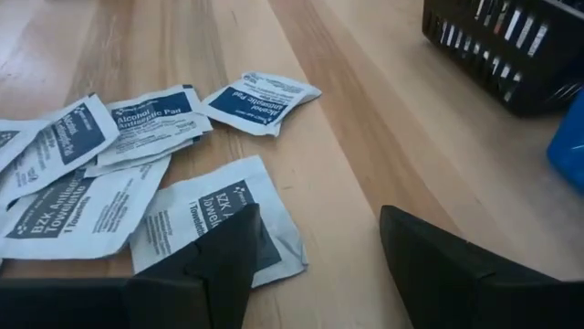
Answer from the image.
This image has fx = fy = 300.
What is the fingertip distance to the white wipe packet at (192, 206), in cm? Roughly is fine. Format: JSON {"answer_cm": 5}
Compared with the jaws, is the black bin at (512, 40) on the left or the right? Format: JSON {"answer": "right"}
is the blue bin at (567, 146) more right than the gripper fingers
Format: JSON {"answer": true}
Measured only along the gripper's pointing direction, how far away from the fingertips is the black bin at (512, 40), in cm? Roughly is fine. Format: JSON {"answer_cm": 5}
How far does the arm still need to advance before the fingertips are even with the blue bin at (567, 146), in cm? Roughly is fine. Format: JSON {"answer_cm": 2}
